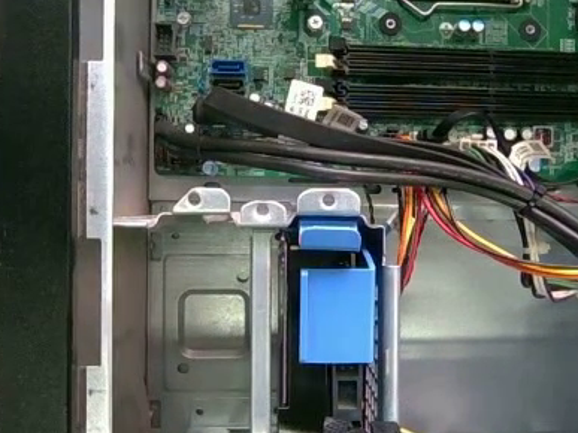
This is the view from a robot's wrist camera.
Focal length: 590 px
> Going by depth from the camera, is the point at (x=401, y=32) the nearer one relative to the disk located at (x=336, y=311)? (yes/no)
No
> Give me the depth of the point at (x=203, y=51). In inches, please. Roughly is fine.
12 inches
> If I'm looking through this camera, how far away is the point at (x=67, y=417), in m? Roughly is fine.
0.15 meters
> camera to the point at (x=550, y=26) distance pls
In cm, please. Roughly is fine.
30 centimeters
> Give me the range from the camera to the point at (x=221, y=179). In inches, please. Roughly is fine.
12 inches
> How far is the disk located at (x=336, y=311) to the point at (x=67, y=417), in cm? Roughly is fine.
7 centimeters
